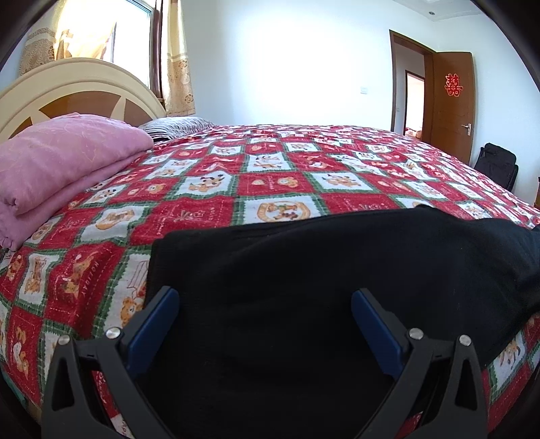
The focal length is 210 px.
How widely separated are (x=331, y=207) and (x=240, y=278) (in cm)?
13.7

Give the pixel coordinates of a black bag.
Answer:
(496, 169)

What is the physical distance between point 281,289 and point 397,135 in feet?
4.825

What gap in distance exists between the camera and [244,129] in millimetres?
959

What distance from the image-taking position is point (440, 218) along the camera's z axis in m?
0.143

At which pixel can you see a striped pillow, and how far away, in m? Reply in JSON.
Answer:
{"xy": [176, 125], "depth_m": 0.928}

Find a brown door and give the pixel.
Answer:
[449, 105]

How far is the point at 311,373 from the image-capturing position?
0.254ft

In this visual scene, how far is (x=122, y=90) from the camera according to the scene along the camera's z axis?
2.431 feet

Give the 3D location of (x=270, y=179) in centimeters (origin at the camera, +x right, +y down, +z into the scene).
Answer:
(1.0, -7.2, 28.5)

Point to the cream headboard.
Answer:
(78, 91)

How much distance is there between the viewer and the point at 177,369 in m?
0.077

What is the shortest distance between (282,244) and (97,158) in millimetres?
458

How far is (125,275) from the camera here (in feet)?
0.434

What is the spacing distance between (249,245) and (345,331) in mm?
73

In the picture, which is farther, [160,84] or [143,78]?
[160,84]

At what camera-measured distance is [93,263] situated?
0.129m

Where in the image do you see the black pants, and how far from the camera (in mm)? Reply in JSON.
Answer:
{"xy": [304, 270], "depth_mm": 112}

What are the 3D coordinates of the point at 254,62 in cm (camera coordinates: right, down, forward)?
(-9.3, -180.3, 167.6)

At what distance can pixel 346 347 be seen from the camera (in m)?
0.085

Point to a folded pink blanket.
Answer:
[61,159]

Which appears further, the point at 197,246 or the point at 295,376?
the point at 197,246

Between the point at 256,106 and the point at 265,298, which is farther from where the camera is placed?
the point at 256,106
